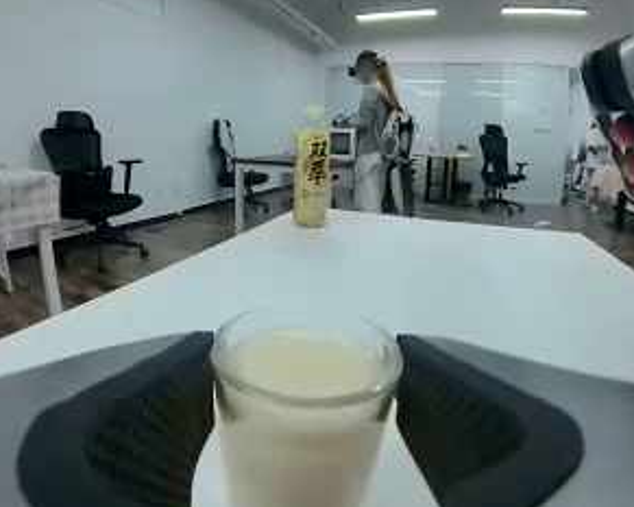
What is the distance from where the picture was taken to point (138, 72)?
2.525 m

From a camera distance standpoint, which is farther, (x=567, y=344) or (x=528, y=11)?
(x=528, y=11)

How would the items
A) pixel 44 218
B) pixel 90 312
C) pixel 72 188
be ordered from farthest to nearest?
pixel 72 188 > pixel 44 218 > pixel 90 312

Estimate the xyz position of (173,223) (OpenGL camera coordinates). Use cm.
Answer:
(-150.1, 28.4, -326.1)

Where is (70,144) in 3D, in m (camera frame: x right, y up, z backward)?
(-1.839, 0.738, -1.996)

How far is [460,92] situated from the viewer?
4779mm

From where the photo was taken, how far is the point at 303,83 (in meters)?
5.468

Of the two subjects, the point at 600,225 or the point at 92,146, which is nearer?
the point at 92,146

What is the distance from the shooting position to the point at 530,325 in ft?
0.967

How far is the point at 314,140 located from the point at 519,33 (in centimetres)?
593.7

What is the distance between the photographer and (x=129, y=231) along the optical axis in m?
2.851

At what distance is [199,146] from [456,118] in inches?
162.19

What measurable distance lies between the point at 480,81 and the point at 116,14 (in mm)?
5236

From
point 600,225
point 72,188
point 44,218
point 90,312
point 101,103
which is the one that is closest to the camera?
point 90,312

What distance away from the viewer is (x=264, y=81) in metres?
4.336

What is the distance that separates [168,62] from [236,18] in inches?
54.10

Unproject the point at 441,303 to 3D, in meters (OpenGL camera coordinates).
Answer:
(0.131, -0.056, -0.344)

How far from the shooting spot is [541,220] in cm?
375.3

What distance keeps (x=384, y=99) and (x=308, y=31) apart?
11.770 ft

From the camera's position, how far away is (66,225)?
209.3 cm

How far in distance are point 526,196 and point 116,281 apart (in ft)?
18.756

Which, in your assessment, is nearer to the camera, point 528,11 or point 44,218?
point 44,218

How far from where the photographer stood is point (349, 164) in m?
2.354
